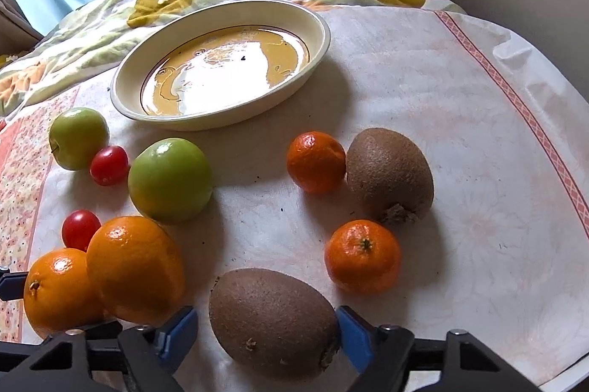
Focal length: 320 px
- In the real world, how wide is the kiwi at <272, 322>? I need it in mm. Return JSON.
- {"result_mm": 45}
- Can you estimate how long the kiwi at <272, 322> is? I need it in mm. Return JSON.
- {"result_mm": 64}
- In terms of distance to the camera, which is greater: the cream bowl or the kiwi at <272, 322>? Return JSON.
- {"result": "cream bowl"}
